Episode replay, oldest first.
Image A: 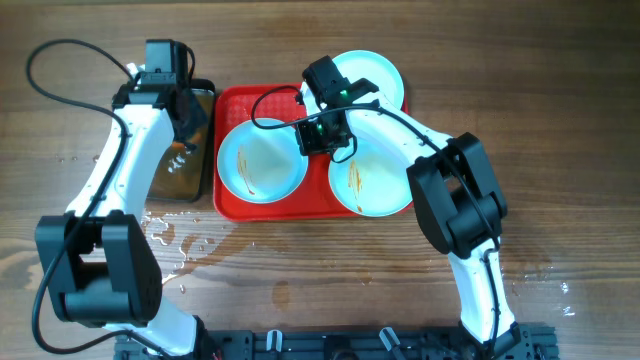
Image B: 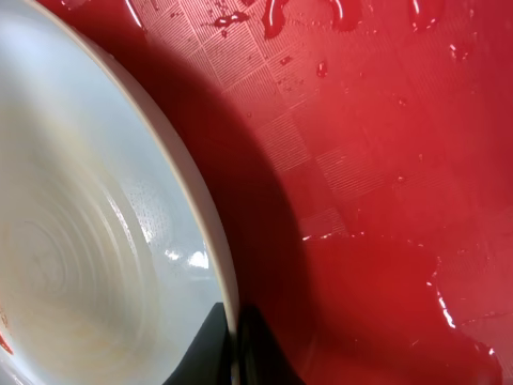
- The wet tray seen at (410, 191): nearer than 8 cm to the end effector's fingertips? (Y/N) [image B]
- Y
